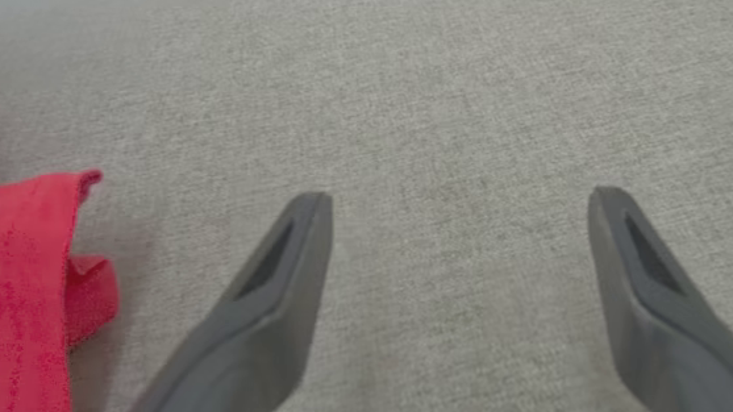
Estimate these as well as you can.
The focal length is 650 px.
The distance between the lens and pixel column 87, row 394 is 0.154 m.
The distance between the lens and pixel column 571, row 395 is 0.128 m.
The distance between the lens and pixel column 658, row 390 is 0.076 m.
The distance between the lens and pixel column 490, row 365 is 0.136 m.
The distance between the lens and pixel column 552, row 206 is 0.157 m.
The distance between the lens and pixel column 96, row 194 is 0.197 m.
